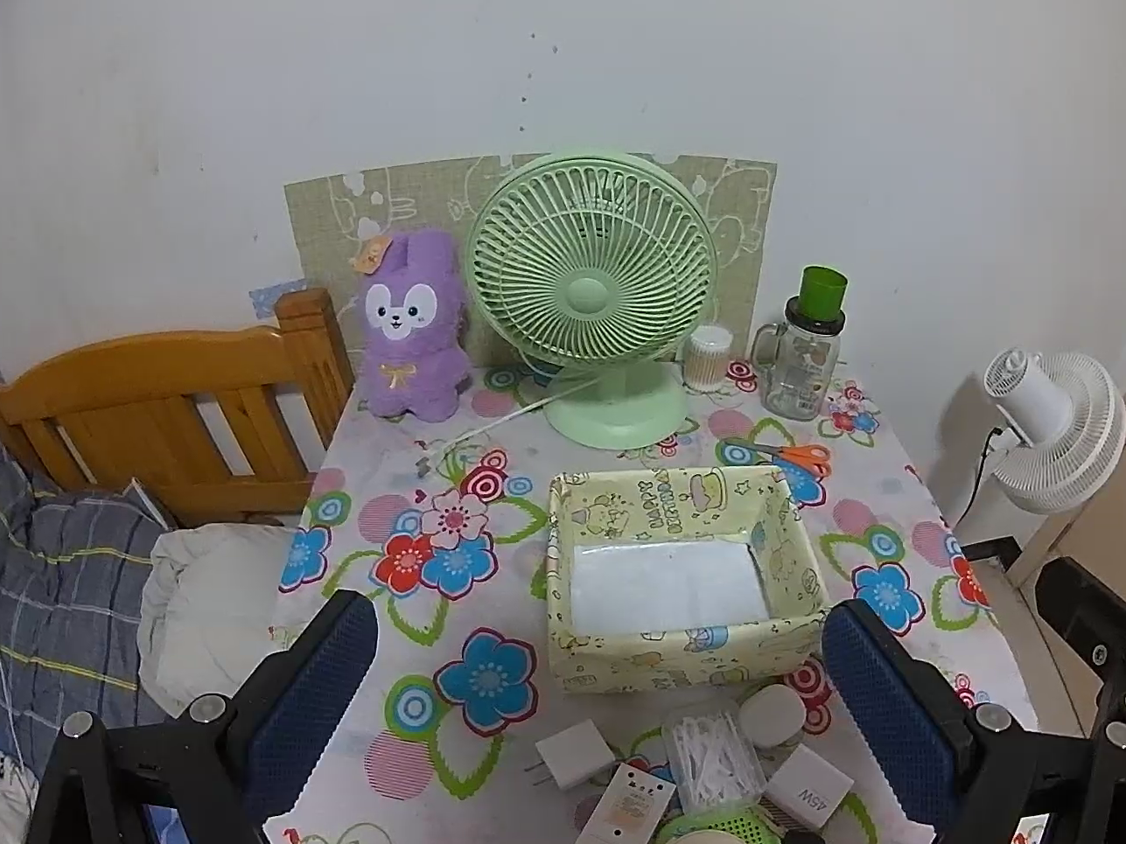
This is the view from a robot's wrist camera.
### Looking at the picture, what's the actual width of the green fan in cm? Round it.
22 cm

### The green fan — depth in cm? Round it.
41 cm

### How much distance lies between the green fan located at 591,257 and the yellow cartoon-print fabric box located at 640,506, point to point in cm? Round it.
21 cm

